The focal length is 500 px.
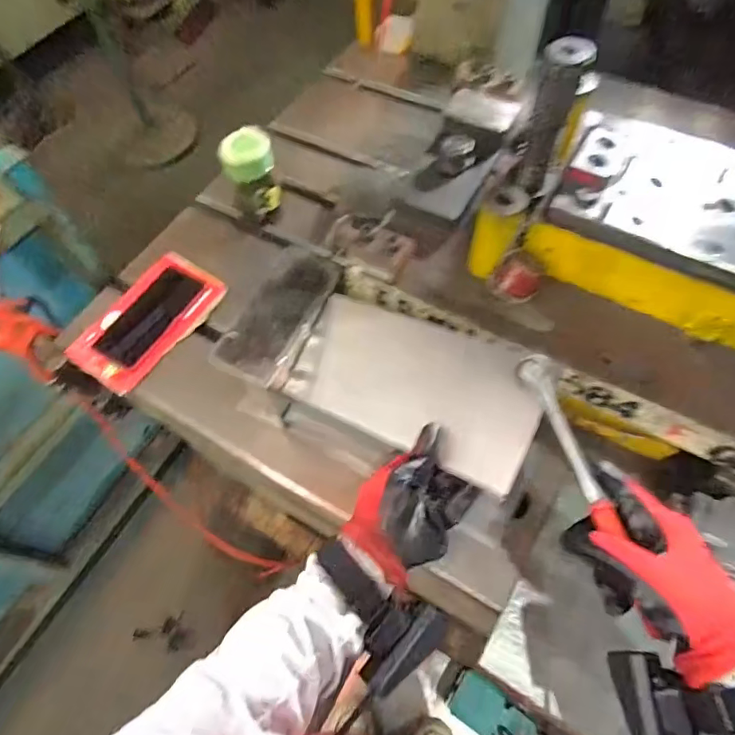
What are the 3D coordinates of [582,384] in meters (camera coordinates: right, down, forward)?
(0.218, 0.017, 0.511)

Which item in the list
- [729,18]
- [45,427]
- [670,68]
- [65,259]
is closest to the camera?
[65,259]

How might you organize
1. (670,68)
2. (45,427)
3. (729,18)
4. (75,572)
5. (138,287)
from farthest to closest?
(670,68), (729,18), (75,572), (45,427), (138,287)

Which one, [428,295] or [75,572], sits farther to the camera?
[75,572]

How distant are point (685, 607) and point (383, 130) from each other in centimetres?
85.0

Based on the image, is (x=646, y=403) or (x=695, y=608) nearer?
(x=695, y=608)

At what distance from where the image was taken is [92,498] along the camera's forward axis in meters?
1.376

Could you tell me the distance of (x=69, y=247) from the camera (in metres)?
0.990

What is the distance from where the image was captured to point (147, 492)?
5.107 feet

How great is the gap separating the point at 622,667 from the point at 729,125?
4.727ft

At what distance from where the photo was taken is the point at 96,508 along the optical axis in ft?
4.635

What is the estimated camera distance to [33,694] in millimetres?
1403

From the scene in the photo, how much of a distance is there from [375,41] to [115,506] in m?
1.418

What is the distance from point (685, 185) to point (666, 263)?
0.304 ft

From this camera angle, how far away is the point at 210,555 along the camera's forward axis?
164.7 centimetres

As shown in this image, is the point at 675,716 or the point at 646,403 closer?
the point at 675,716

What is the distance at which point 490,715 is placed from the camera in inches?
41.78

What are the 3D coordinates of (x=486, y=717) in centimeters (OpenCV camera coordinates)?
(25.1, 73.7, 106.2)

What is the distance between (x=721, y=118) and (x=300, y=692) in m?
1.585

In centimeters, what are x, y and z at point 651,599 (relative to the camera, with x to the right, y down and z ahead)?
(18.0, 14.6, 31.8)

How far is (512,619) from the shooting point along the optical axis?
1.661ft

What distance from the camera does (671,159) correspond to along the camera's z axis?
509mm

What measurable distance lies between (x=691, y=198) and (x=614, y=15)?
6.806 feet
